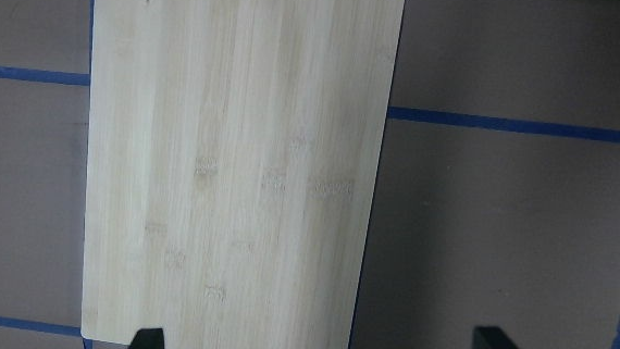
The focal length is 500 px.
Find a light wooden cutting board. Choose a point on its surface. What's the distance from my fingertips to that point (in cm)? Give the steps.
Where the fingertips would meet: pixel (314, 340), depth ≈ 16.0 cm
Light wooden cutting board: pixel (239, 91), depth ≈ 41.0 cm
Ahead = object depth - fingertip depth = 41.0 - 16.0 = 25.0 cm
Right of the fingertips ≈ -4.1 cm
Down from the fingertips ≈ -11.3 cm
Total distance = √(ahead² + right² + down²) = √(25.0² + (-4.1)² + (-11.3)²) = 27.7 cm
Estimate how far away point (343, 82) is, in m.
0.40
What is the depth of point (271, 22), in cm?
39.8
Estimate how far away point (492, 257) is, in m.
0.43
